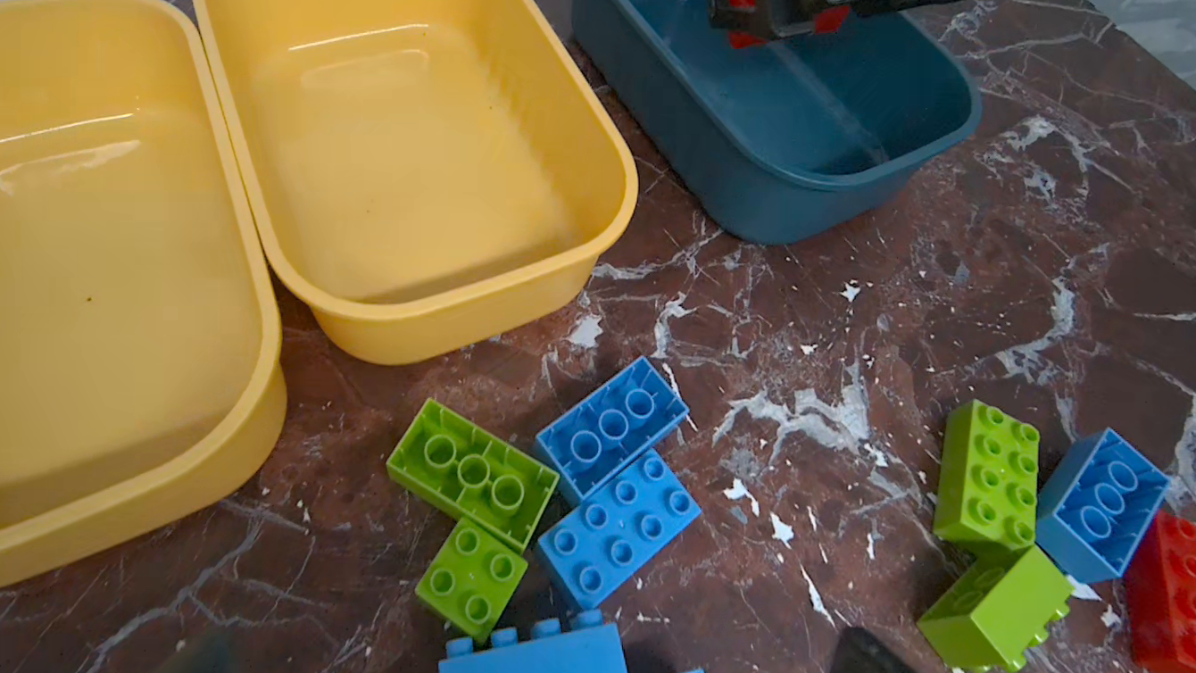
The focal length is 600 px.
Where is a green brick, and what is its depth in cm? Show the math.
Pixel: (454, 463)
Opposite edges: (404, 435), (540, 515)
Span in pixels = √((540 - 404)² + (515 - 435)²) = 158 px
Real span ≈ 6.5 cm
Distance from the camera = focal length · real span / span in pixels = 600 · 6.5 / 158 = 24.7 cm
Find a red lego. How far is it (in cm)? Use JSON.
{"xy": [1191, 630], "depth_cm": 25.0}
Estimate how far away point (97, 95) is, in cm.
31.9
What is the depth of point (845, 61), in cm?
39.5
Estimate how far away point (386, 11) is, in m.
0.380
